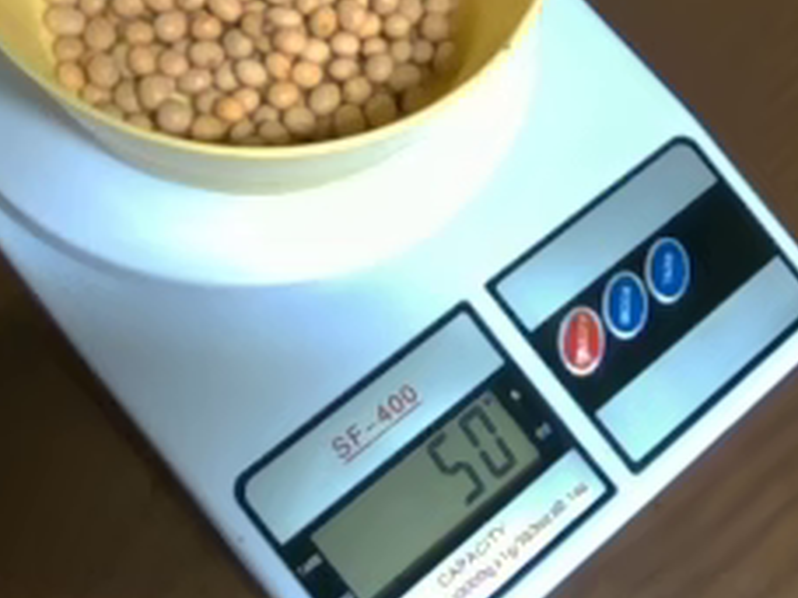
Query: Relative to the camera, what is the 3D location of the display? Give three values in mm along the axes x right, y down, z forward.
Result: (7, 33, 254)
